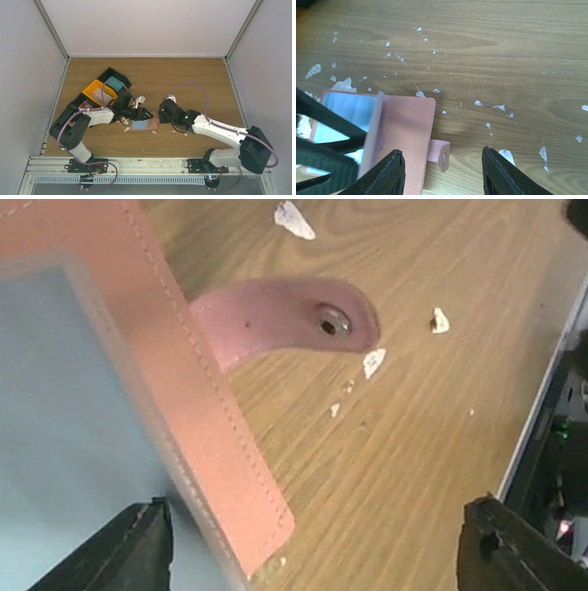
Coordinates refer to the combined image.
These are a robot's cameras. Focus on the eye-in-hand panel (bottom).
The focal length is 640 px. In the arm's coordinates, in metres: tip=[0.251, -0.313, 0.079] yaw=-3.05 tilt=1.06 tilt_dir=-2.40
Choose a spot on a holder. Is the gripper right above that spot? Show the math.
Holder: pixel (126, 282)
Going straight down, the gripper lands at: (47, 495)
Error right in the image ~ 0.000 m
Error up in the image ~ 0.044 m
Image right, in the arm's axes = (cos(yaw), sin(yaw)) = (cos(-3.05), sin(-3.05)) = (-0.996, -0.091)
Image up, in the arm's axes = (-sin(yaw), cos(yaw)) = (0.091, -0.996)
Move = error right * image right + error up * image up = 0.000 * (-0.996, -0.091) + 0.044 * (0.091, -0.996) = (0.004, -0.044) m
Target = tip + move = (0.251, -0.313) + (0.004, -0.044) = (0.255, -0.357) m
Distance to move = sqrt(0.004**2 + (-0.044)**2) = 0.044 m
Lined up (within 0.02 m)? 0.044 >= 0.02, so no
